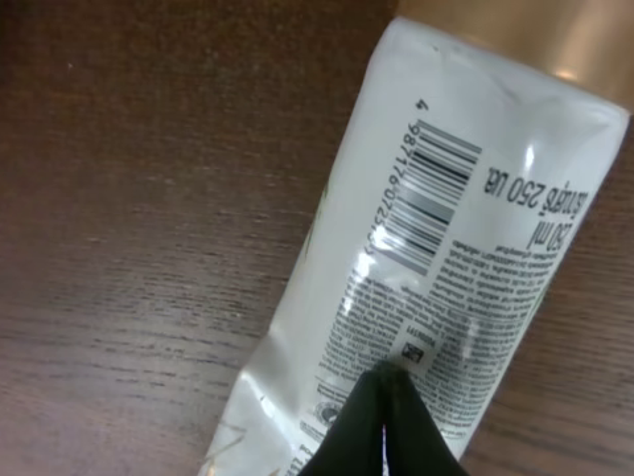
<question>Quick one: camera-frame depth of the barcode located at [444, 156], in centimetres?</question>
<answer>about 7.7 centimetres</answer>
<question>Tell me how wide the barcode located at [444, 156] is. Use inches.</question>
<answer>about 0.4 inches</answer>
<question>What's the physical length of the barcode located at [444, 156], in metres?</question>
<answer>about 0.026 metres</answer>
